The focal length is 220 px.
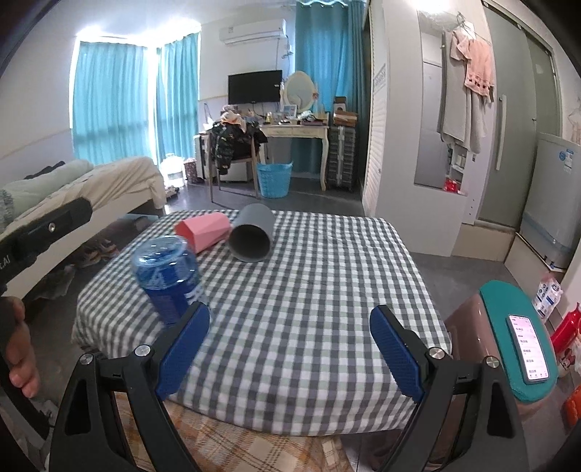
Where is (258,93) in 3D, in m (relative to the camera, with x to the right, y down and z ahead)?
(-0.404, -1.863, 2.306)

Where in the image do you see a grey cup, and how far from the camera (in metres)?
(251, 233), 0.417 metres

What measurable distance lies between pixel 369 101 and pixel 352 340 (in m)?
2.634

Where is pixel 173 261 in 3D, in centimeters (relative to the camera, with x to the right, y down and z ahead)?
(-10.6, 1.5, 18.4)

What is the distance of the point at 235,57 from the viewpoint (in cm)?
210.9

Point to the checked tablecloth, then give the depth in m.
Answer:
[312,291], 0.309 m

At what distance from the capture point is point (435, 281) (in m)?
1.064

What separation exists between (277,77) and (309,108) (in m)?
0.578

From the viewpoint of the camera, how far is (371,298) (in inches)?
11.47

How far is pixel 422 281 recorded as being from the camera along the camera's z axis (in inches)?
12.50

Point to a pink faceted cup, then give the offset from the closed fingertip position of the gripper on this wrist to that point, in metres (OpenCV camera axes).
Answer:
(204, 230), offset (-0.149, -0.061, 0.235)

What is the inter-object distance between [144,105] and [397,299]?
3.992 metres

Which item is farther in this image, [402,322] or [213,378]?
[402,322]

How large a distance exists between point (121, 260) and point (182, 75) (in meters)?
3.587

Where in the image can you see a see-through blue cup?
(166,277)

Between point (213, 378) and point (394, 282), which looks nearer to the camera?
point (213, 378)

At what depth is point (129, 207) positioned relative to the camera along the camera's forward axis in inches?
51.17

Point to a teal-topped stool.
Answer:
(508, 309)

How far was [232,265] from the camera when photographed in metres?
0.357

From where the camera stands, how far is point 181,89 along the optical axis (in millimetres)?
2539

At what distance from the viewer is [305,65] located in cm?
204.8

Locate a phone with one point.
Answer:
[528,349]
